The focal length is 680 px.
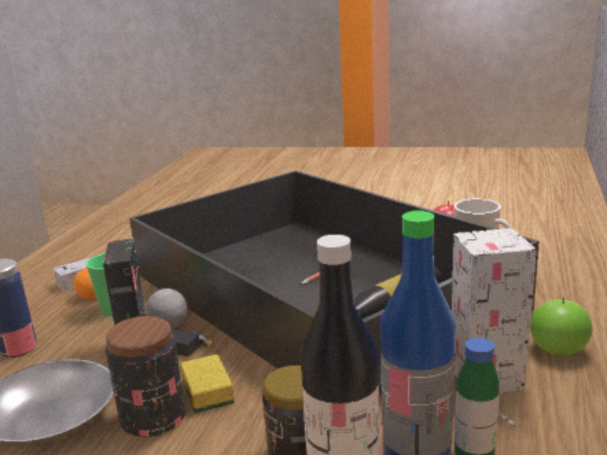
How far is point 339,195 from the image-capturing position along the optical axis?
1389mm

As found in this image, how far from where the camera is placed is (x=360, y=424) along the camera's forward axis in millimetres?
654

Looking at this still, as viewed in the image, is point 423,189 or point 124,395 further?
point 423,189

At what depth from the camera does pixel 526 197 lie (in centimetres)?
159.8

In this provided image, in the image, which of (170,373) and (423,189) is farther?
(423,189)

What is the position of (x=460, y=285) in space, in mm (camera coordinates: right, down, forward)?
(200, 74, 877)

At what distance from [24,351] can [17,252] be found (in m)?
1.381

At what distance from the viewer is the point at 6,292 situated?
1.003 metres

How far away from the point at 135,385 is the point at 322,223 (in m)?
0.725

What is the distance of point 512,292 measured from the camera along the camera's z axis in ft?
2.768

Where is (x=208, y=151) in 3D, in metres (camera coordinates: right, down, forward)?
(-0.308, -0.243, 2.192)

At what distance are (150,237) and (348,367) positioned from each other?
675 millimetres

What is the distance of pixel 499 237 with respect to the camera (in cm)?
86.7

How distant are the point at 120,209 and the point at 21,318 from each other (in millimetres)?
696

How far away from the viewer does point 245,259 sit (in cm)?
135.0

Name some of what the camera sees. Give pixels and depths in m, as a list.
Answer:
- bowl (43,403): 0.917 m
- bottle (341,396): 0.638 m
- jar (144,375): 0.806 m

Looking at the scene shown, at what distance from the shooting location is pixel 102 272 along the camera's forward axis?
111.9cm
